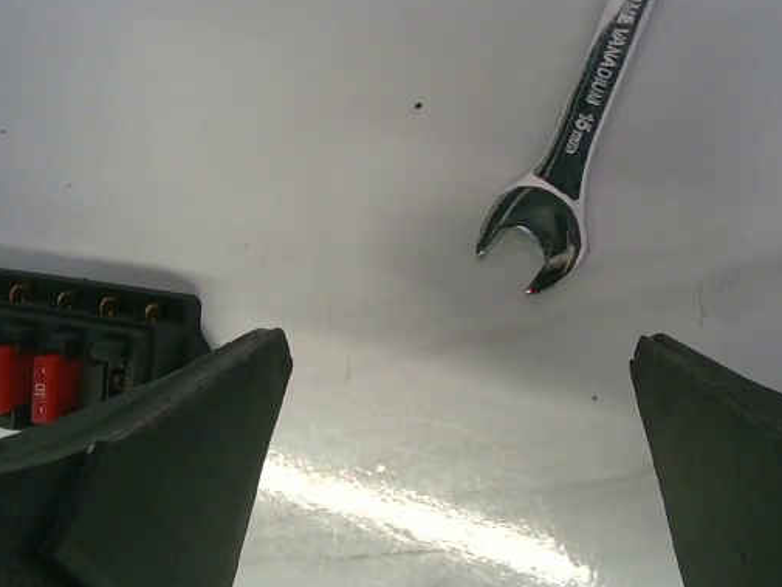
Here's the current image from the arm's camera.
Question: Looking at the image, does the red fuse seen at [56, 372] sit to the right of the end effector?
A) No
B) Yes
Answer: A)

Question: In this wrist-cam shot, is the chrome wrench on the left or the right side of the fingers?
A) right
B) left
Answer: A)

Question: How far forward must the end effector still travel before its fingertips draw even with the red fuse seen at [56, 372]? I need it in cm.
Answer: 1.0 cm

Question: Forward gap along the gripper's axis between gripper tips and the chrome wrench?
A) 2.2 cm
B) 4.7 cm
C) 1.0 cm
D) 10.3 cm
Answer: B)

